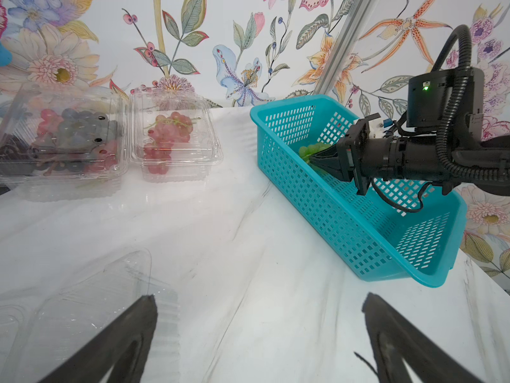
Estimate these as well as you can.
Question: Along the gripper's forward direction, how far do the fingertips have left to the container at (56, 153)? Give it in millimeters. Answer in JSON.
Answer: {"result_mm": 171}

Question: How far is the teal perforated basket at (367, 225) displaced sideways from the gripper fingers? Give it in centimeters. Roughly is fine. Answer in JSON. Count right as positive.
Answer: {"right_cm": 13}

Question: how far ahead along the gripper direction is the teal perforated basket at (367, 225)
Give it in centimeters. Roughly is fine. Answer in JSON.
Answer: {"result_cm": 16}

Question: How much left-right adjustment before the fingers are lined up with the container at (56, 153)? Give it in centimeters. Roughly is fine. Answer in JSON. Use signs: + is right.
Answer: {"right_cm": -23}

